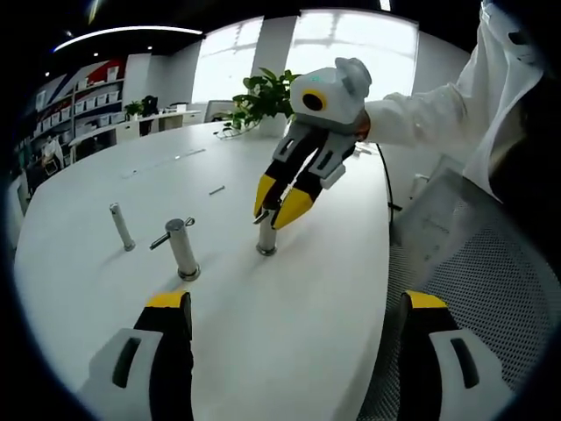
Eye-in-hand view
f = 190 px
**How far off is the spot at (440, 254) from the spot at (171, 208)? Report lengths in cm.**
41.6 centimetres

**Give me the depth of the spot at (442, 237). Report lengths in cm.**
20.7 centimetres

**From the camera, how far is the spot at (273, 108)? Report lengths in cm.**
73.9 centimetres

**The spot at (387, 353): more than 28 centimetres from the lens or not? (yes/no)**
no

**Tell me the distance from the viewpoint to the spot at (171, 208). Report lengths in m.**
0.259 metres

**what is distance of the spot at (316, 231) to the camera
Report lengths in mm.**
279 millimetres

